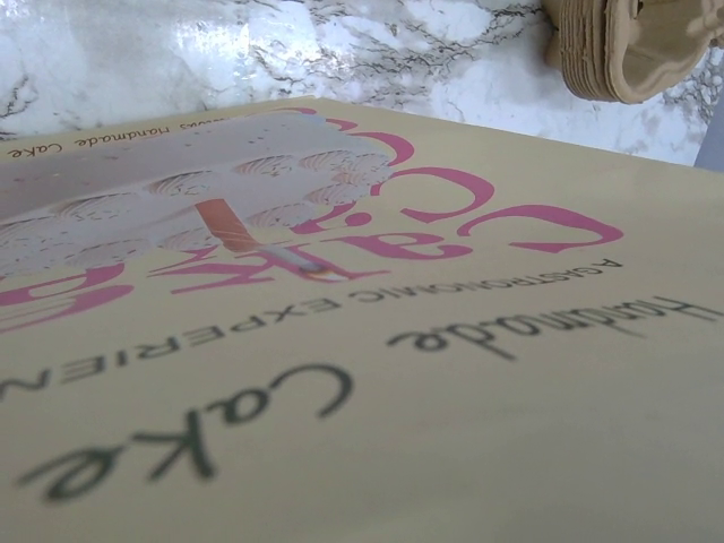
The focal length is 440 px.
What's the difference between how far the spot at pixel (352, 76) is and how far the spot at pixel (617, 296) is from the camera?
By about 0.205 metres.
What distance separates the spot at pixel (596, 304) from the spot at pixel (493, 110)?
roughly 0.318 metres
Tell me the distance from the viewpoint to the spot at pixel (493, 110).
About 0.349 metres from the camera.
